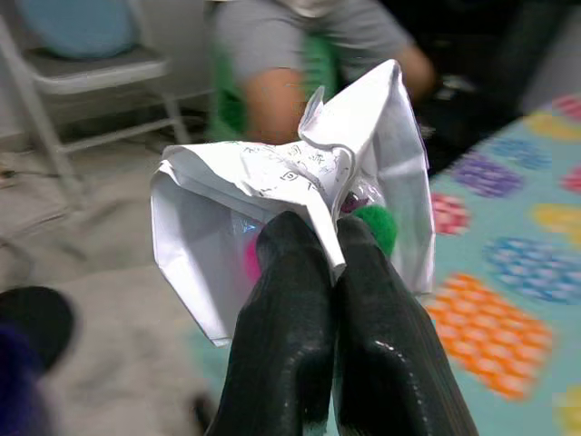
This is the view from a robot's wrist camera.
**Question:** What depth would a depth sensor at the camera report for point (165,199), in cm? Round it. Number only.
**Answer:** 11

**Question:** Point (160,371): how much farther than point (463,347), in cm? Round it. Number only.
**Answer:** 42

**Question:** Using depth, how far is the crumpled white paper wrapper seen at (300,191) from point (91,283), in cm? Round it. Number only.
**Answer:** 100

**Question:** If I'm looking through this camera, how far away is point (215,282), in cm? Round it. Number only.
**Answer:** 11

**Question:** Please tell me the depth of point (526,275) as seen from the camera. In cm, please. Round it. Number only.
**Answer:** 50

